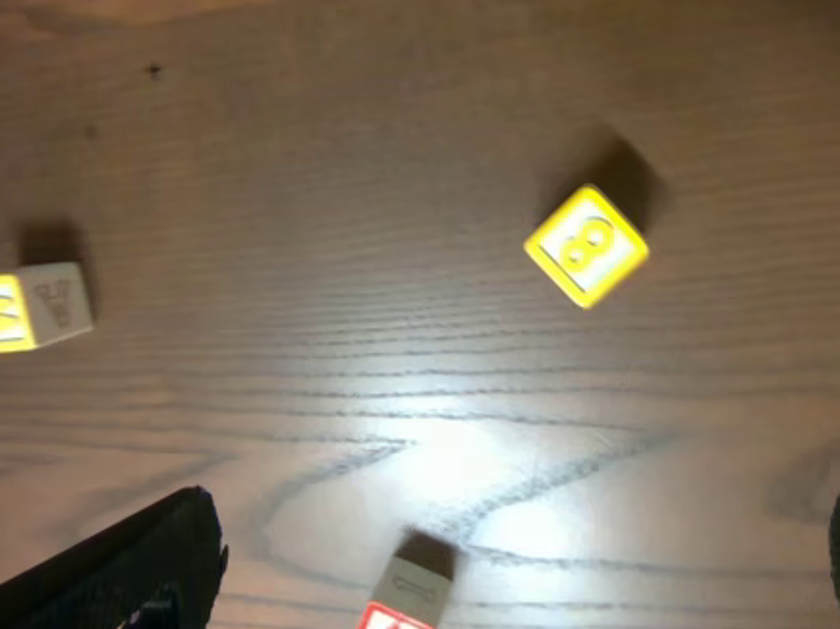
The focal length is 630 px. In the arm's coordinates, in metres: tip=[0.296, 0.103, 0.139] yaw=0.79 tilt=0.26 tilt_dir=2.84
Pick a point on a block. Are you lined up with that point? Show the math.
Block: at (22, 309)
Spot straight below the gripper: (566, 318)
Gap right in the picture ≈ -0.208 m
Gap up in the picture ≈ 0.002 m
Picture right, in the arm's axes = (cos(yaw), sin(yaw)) = (cos(0.79), sin(0.79)) = (0.704, 0.710)
Picture up, in the arm's axes = (-sin(yaw), cos(yaw)) = (-0.710, 0.704)
Move = gap right × picture right + gap up × picture up = -0.208 × (0.704, 0.710) + 0.002 × (-0.710, 0.704) = (-0.148, -0.146) m
New position = tip + move = (0.296, 0.103) + (-0.148, -0.146) = (0.148, -0.043) m
Length of the move = √((-0.148)² + (-0.146)²) = 0.208 m
Lined up (within 0.02 m)? 0.208 ≥ 0.02, so no
